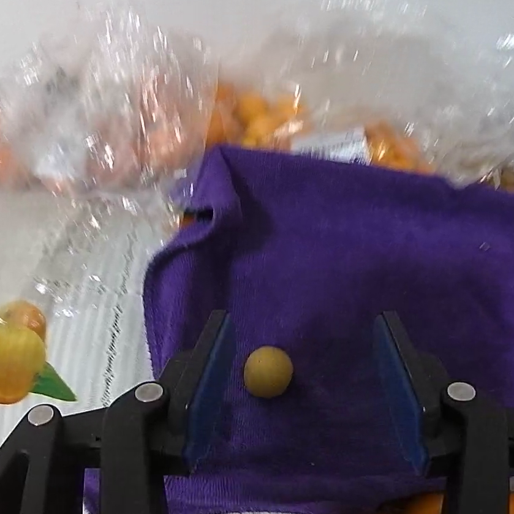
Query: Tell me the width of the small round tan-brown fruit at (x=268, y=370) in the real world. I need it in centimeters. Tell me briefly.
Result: Probably around 2.3 centimeters.
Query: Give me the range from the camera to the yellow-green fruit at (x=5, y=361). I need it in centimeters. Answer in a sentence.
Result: It's about 15.2 centimeters away.
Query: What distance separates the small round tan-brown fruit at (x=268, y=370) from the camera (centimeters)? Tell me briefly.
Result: 16.7 centimeters from the camera.
